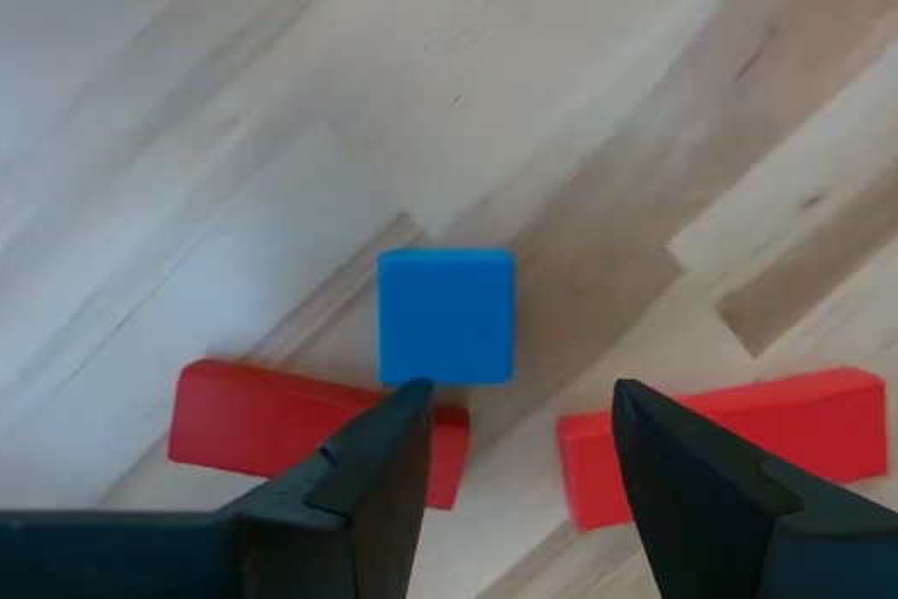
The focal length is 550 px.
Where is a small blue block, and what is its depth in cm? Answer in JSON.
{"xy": [446, 286], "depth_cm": 12.8}
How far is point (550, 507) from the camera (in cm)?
16.0
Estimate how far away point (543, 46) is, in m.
0.139
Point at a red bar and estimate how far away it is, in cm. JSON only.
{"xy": [257, 416], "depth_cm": 13.7}
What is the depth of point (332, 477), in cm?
6.6
